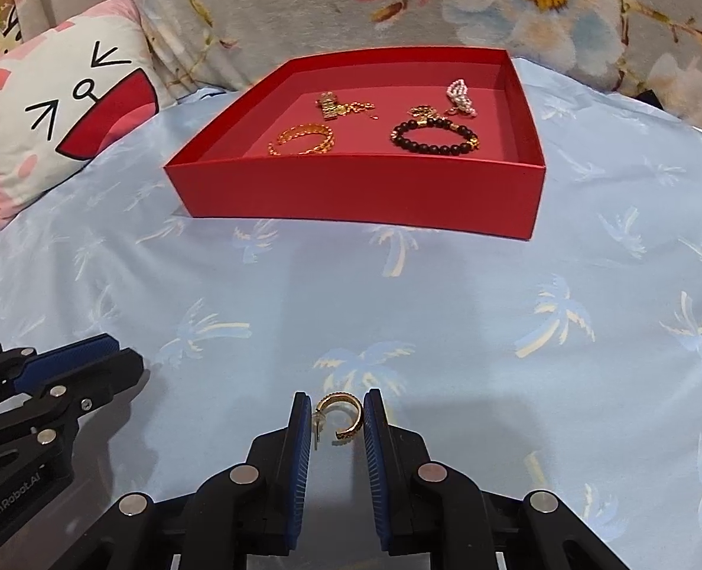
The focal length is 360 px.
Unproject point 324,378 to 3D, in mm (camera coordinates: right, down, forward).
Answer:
(-11, 39, 147)

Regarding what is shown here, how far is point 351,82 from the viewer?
0.370m

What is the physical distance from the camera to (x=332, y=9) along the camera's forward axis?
1.274 ft

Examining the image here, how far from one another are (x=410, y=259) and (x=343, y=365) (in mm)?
72

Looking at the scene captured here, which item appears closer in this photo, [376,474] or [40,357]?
[376,474]

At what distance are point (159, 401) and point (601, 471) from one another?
189 mm

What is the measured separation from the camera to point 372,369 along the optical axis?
148 mm

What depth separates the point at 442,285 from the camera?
6.97 inches

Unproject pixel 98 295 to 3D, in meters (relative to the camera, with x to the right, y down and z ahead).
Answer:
(-0.172, 0.004, 0.209)

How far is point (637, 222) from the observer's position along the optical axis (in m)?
0.196

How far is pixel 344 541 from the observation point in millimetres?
99

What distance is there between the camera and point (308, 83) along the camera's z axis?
15.07 inches

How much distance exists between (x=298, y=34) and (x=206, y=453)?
1.735ft

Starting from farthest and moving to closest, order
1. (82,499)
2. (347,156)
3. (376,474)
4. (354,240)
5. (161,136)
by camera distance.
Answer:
(161,136) > (354,240) > (347,156) > (82,499) > (376,474)

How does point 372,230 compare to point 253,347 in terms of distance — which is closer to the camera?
point 253,347

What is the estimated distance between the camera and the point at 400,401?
136 millimetres

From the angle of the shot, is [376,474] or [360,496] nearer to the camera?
[376,474]

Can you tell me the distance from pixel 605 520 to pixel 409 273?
0.146m

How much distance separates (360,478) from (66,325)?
8.46 inches

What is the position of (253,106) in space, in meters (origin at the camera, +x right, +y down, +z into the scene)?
(-0.091, -0.173, 0.315)

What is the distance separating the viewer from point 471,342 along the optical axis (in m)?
0.151

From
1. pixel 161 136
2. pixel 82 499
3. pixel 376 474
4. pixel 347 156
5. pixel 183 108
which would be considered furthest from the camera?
pixel 183 108

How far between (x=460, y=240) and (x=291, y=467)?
0.513ft
